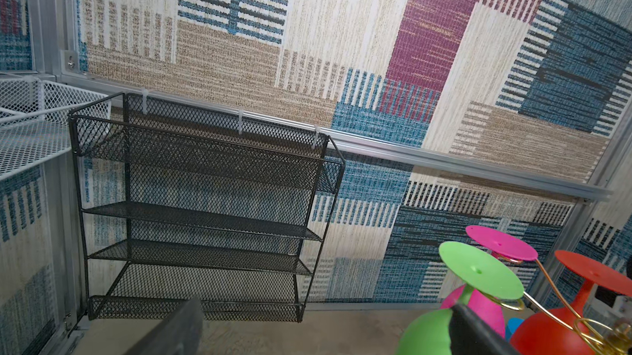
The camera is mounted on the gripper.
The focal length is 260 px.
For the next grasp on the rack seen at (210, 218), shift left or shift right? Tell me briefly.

Aligning the TCP with the rack seen at (210, 218) requires a shift to the left.

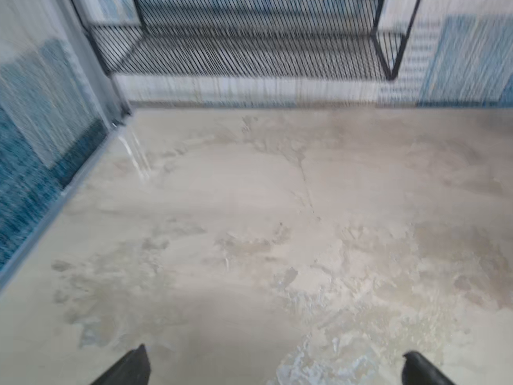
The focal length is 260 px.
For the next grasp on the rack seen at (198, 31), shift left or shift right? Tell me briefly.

Aligning the TCP with the rack seen at (198, 31) requires a shift to the left.

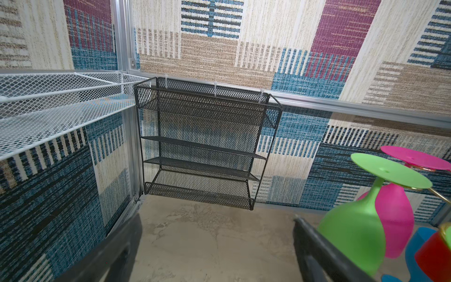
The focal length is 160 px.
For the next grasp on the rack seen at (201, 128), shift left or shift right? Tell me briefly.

Aligning the TCP with the rack seen at (201, 128) requires a shift to the left.

